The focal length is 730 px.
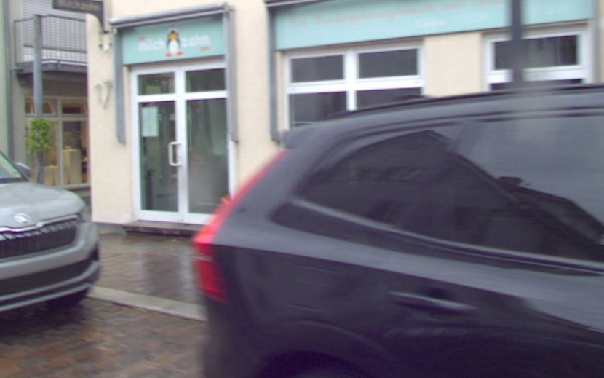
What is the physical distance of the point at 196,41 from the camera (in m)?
9.80

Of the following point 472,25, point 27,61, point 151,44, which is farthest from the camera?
point 27,61

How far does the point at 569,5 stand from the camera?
740 centimetres

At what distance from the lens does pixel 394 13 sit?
8.33m

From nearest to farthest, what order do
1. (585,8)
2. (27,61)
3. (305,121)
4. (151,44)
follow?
(305,121) < (585,8) < (151,44) < (27,61)

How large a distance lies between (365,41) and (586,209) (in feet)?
22.0

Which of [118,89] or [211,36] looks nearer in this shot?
[211,36]

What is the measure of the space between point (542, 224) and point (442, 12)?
5.92 m

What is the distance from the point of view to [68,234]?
18.5 ft

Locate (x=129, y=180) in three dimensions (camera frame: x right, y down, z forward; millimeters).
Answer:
(-2594, -130, 10744)

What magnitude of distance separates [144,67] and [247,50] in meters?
1.94

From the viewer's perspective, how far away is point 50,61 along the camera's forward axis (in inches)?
551

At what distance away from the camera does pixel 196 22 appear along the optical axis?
9.78 m

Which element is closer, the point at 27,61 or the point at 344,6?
the point at 344,6

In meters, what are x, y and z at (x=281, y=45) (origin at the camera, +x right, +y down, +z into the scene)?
(-0.27, -1.78, 9.17)

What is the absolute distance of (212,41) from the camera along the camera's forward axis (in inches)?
381

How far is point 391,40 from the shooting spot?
27.8 ft

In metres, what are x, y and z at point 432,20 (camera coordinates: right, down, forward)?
(1.45, -1.84, 8.11)

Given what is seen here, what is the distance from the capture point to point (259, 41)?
368 inches

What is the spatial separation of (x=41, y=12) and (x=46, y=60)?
180 cm

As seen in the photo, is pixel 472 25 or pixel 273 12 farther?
pixel 273 12

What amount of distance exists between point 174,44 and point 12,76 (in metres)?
6.17

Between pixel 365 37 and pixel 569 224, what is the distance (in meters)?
6.30
